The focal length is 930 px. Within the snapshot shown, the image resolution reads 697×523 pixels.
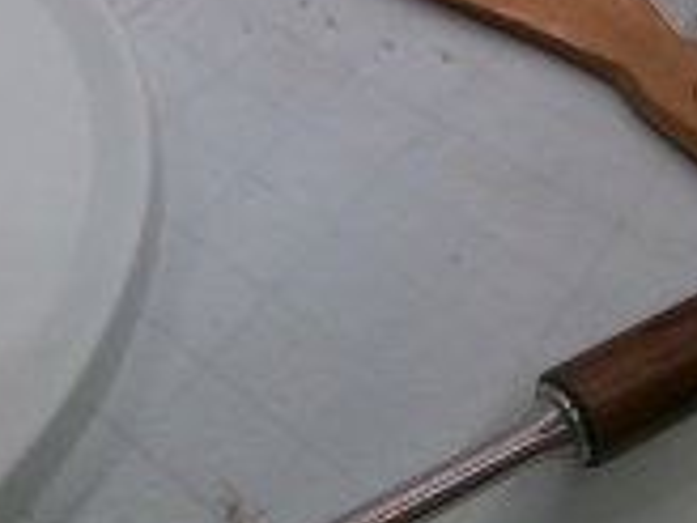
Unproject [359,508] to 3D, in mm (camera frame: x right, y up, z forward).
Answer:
(1, -39, 153)

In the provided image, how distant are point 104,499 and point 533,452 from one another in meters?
0.073

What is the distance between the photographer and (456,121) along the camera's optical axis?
21.3 cm

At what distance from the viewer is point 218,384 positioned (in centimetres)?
17.5

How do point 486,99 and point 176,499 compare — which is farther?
point 486,99

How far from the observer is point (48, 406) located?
0.524 feet

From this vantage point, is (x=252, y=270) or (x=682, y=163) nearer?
(x=252, y=270)

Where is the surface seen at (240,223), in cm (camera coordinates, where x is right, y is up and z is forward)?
(-2.3, 0.8, 19.4)

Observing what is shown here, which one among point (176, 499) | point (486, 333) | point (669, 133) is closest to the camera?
point (176, 499)

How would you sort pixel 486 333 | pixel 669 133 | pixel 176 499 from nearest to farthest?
pixel 176 499 < pixel 486 333 < pixel 669 133

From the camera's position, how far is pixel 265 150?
8.06 inches

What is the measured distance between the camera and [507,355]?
0.599 feet

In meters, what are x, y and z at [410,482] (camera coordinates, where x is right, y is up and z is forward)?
(0.010, -0.036, 0.155)

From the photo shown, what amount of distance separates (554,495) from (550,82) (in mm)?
99

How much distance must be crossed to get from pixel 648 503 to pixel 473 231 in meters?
0.061

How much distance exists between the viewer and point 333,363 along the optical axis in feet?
0.587

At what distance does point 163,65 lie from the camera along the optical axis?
0.710 feet

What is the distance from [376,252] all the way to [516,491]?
54 mm

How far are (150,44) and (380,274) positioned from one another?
8.3 cm

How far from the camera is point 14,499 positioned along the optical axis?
0.157m

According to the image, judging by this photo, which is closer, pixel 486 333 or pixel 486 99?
pixel 486 333

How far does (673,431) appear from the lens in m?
0.177

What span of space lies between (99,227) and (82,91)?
0.037 m
